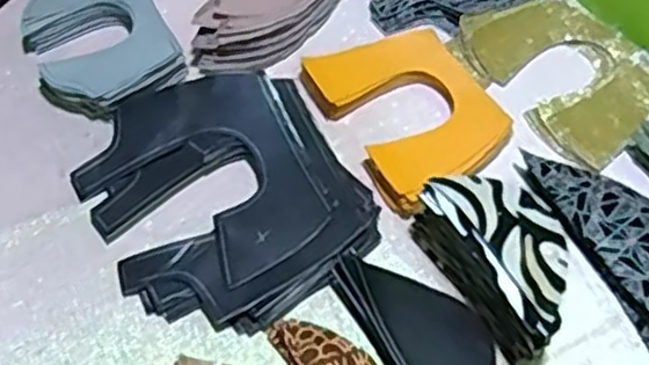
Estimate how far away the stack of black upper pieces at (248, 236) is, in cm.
60.3
